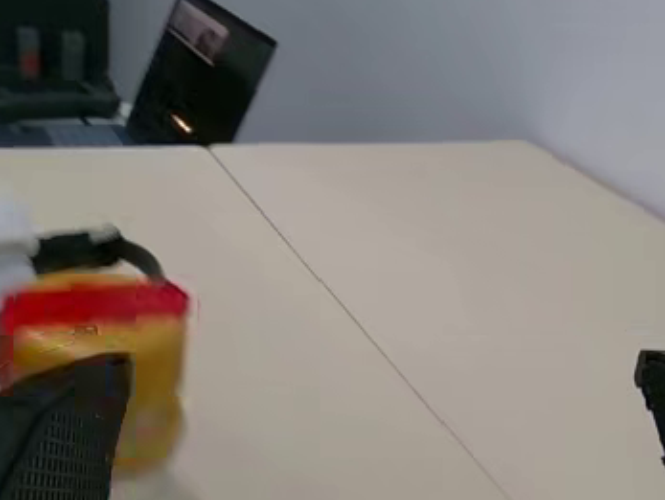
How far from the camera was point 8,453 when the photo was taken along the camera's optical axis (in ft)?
0.221

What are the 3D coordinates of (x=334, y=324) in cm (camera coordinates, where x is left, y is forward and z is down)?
(-0.1, 47.2, 4.6)

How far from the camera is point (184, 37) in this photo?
95.6cm

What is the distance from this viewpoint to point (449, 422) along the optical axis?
40.5 cm

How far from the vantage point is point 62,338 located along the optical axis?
0.114 metres

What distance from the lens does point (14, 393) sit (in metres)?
0.079

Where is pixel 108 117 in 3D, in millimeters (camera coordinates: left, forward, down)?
(308, 1044, -182)

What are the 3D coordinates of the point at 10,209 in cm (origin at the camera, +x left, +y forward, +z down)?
(6.5, 15.2, -0.8)

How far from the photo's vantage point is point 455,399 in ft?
1.390

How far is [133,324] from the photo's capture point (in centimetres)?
11.9

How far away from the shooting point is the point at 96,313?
119mm

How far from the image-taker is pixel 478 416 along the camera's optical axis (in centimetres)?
41.4

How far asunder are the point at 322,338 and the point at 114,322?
0.343 m
